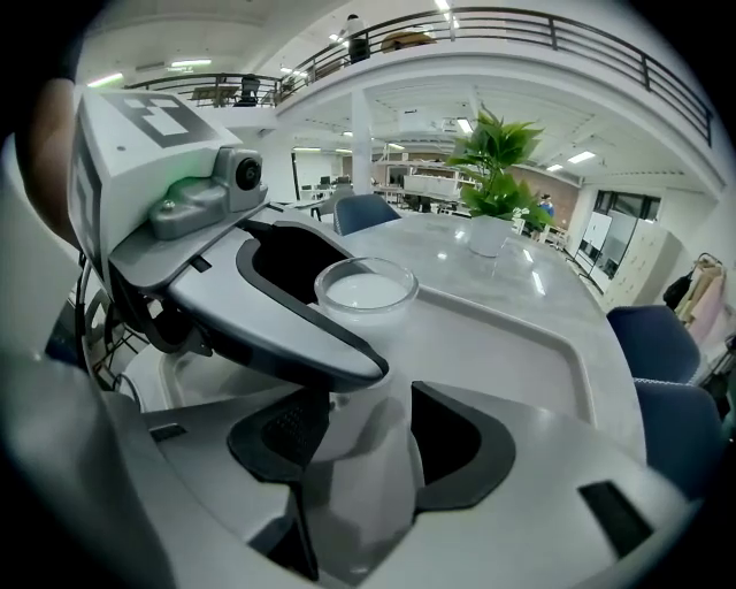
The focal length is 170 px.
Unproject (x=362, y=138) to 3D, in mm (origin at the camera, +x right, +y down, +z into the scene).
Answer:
(-98, -2483, 2174)

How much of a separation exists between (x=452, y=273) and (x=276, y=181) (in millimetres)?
5946

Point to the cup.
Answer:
[359,461]

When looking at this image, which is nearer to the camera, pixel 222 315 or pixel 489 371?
pixel 222 315

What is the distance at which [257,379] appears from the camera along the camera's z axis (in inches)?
4.88

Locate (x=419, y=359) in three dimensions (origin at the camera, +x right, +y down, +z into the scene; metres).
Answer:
(0.043, 0.054, 0.142)

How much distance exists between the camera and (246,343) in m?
0.064

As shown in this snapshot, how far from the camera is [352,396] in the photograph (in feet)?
0.385

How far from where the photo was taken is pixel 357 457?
0.084 m

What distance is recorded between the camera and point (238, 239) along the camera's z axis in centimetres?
9.2

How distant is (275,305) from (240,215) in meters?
0.080

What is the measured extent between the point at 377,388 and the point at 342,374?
0.184ft

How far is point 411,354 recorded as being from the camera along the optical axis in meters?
0.146

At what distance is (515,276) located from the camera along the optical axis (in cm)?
30.4

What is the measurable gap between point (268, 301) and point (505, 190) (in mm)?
459

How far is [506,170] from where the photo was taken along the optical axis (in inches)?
9.49

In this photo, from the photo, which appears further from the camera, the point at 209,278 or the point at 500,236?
the point at 500,236

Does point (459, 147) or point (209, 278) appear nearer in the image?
point (209, 278)
